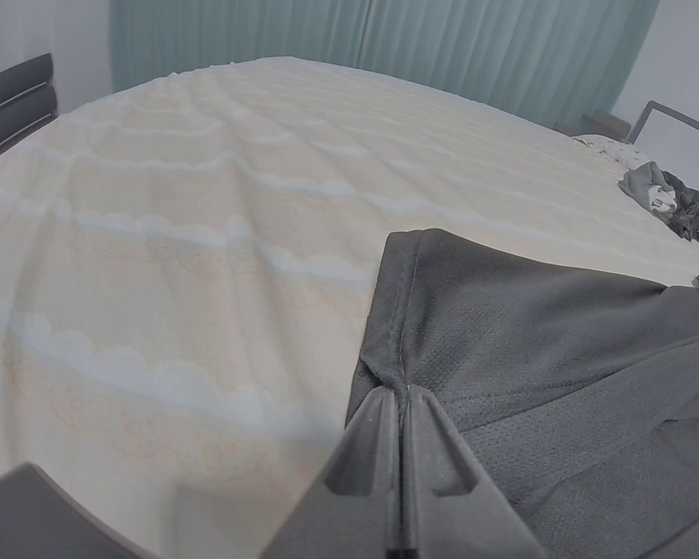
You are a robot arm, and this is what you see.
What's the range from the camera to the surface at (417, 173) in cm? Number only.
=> 23.2
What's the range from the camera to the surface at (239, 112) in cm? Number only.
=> 28.5
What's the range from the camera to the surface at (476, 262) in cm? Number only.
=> 14.7
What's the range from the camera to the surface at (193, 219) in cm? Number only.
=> 14.4
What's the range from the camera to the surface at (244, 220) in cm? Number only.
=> 14.7
